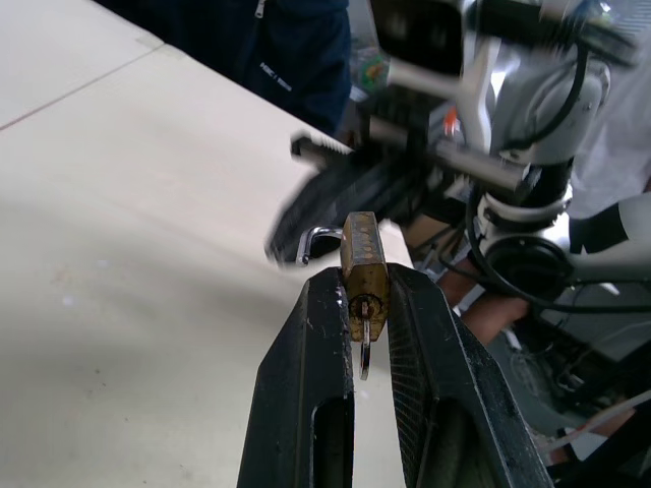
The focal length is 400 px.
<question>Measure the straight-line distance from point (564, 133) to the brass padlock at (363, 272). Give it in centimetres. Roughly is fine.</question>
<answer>20 cm</answer>
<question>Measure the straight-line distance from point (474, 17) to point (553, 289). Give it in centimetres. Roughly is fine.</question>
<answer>23 cm</answer>
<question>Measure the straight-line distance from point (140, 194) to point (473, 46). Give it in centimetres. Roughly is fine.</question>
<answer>24 cm</answer>
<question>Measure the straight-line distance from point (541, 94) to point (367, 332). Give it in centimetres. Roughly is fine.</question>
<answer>19 cm</answer>
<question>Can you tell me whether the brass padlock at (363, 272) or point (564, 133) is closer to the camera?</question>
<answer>the brass padlock at (363, 272)</answer>
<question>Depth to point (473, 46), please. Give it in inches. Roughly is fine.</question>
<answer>6 in</answer>
